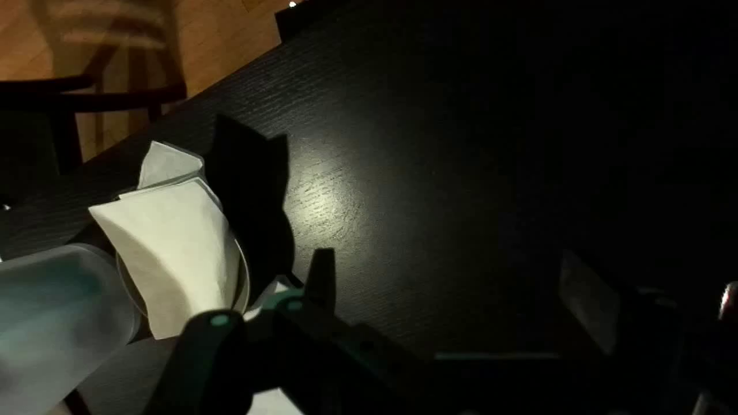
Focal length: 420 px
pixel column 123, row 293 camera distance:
556 millimeters
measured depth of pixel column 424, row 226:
440 millimeters
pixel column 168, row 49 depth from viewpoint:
1426 millimeters
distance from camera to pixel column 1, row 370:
389 millimeters
